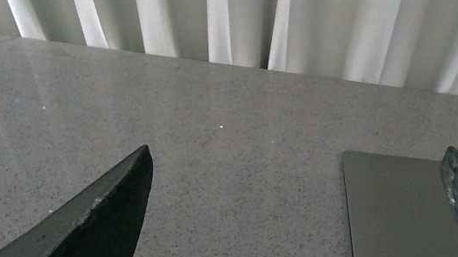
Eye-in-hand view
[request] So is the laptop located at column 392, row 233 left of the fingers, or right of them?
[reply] Confirmed: right.
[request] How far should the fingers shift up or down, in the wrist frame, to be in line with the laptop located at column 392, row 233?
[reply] I'd say 10.9 inches down.
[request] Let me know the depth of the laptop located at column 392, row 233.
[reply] It's roughly 15.7 inches from the lens.
